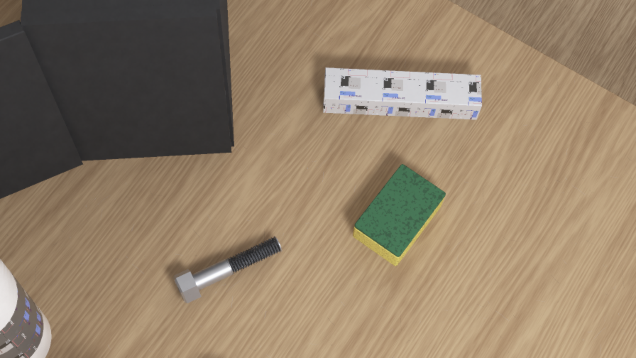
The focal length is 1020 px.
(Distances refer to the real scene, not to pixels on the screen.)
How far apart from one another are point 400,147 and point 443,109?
0.07 meters

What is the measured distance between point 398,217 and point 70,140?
14.85 inches

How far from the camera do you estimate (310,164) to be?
1.21 metres

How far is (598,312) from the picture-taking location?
3.773ft

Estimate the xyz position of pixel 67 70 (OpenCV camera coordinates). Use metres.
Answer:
(-0.248, -0.107, 1.009)

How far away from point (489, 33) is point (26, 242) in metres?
0.62

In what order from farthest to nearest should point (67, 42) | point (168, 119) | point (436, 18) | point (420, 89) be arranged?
1. point (436, 18)
2. point (420, 89)
3. point (168, 119)
4. point (67, 42)

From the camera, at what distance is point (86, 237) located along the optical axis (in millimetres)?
1166

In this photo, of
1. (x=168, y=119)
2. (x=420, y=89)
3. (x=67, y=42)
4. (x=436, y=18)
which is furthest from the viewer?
(x=436, y=18)

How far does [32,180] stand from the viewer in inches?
46.32

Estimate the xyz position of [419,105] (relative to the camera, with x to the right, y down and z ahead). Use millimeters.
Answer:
(121, -87, 1212)

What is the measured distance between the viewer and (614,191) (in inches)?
47.64

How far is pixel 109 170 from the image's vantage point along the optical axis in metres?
1.20

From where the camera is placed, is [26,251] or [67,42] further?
[26,251]

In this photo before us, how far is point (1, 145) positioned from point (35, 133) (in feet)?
0.12

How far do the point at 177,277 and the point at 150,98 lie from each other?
199 millimetres

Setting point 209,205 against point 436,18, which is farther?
point 436,18

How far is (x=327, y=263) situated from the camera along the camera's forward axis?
3.816 feet

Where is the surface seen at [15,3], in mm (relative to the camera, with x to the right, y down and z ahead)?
(-382, -221, 1287)

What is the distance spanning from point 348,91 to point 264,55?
12.9cm

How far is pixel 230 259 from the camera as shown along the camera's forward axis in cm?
114.0

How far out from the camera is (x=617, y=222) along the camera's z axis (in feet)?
3.92
